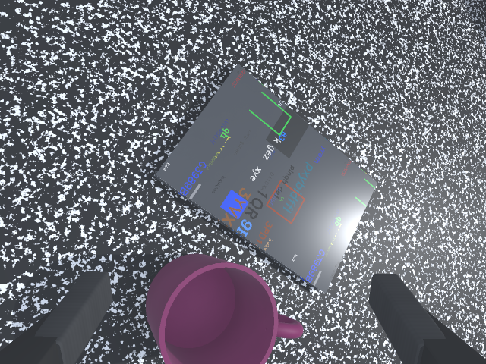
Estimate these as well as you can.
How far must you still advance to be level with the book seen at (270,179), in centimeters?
The book seen at (270,179): 17.2cm.
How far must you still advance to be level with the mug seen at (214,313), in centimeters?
The mug seen at (214,313): 11.3cm.
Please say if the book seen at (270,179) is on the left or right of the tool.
My answer: right.
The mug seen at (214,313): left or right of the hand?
Looks like left.
